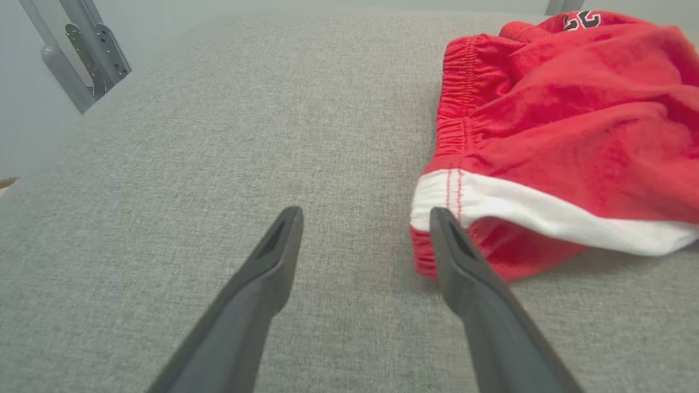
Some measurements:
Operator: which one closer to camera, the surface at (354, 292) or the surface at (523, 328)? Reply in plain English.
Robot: The surface at (523, 328).
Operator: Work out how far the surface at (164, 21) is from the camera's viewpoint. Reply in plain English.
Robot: 721 mm.
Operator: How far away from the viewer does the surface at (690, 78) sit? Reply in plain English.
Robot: Roughly 172 mm from the viewpoint.
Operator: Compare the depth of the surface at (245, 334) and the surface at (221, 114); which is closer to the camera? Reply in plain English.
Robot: The closer one is the surface at (245, 334).
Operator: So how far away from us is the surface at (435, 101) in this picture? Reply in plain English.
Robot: 226 mm from the camera.
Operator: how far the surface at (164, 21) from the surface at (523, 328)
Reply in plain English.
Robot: Roughly 906 mm.
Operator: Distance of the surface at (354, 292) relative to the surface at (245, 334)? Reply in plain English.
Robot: Just about 79 mm.
